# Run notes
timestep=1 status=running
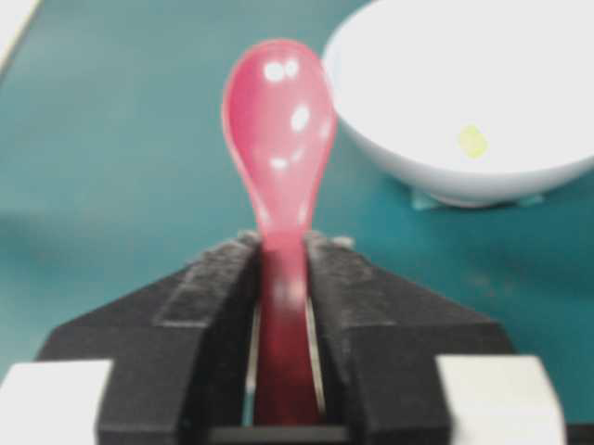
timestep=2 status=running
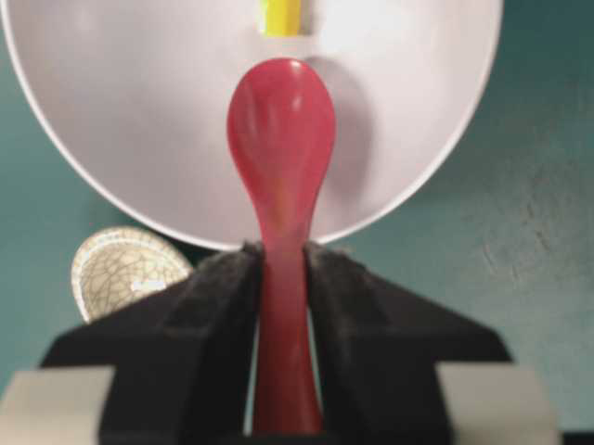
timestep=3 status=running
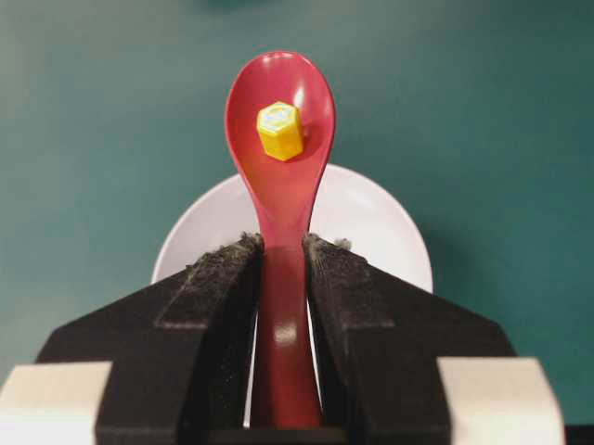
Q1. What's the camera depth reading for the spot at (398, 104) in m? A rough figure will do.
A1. around 0.46 m

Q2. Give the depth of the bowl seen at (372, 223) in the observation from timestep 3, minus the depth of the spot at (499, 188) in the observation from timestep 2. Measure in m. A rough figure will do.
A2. 0.09 m

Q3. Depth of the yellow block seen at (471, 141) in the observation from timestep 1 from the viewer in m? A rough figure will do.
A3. around 0.33 m

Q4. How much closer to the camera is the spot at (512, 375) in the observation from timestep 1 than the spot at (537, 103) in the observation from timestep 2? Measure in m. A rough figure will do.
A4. 0.17 m

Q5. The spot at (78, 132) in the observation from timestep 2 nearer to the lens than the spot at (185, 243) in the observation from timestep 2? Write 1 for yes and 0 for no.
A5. 1

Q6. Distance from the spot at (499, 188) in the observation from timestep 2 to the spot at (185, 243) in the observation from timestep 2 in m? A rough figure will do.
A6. around 0.15 m

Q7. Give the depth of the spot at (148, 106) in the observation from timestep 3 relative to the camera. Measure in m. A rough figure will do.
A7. around 0.49 m

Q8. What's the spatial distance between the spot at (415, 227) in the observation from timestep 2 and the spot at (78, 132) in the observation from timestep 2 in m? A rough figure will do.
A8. around 0.15 m

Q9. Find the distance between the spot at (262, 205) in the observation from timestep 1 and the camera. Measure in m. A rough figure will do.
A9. around 0.17 m

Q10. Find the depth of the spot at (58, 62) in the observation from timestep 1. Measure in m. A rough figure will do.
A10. around 0.47 m

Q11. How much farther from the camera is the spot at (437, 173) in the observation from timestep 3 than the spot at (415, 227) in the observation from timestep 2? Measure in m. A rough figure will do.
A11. 0.15 m

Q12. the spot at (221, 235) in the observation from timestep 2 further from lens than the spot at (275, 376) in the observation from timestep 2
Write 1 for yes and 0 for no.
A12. 1

